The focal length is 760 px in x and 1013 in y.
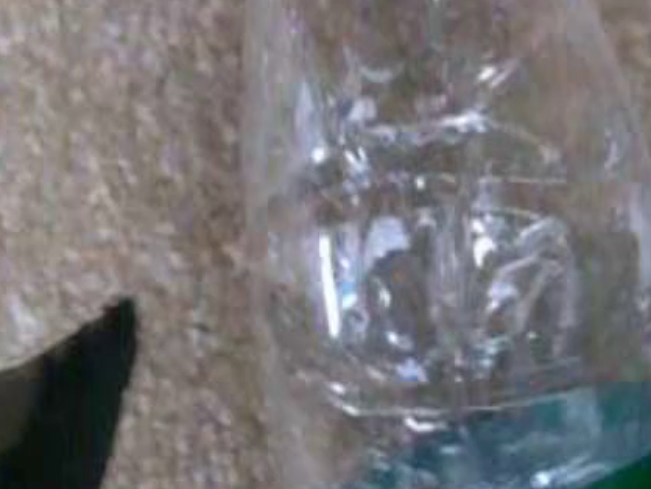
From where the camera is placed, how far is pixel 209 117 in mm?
143

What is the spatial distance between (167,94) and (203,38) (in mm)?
10

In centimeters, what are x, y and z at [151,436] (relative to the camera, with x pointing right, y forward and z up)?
(-3.3, 14.2, -2.7)

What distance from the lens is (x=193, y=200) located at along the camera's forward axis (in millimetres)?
143

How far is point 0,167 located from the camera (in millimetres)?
142

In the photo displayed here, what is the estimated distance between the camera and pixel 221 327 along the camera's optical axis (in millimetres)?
143

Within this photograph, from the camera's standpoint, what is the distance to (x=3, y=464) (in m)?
0.087

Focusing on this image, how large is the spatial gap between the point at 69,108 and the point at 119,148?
1.0cm

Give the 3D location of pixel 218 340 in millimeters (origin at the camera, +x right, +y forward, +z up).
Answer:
(-20, 143, -14)

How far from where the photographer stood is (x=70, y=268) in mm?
142

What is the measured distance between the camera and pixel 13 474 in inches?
3.49

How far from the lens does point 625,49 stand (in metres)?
0.147

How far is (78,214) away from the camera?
142 millimetres

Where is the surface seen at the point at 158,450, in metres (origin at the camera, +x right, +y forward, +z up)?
(-0.032, 0.142, -0.029)

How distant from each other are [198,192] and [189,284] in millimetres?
13
